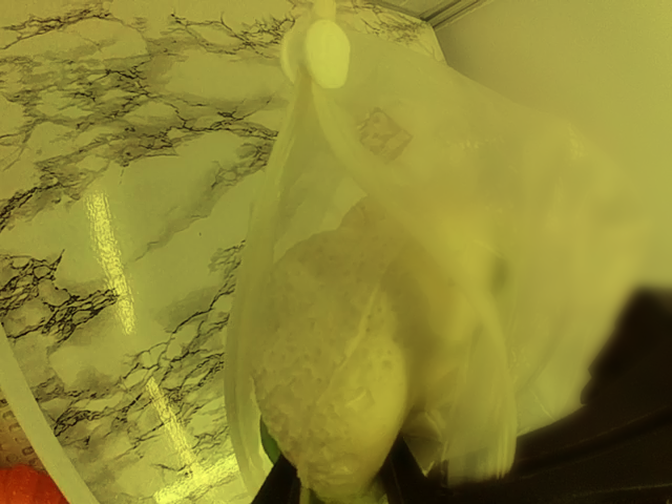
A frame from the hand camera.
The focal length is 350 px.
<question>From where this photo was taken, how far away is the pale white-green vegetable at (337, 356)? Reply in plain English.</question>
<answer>Maybe 6.9 centimetres.</answer>
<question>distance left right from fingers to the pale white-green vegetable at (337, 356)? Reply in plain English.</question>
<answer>Close to 0.2 centimetres to the left.</answer>
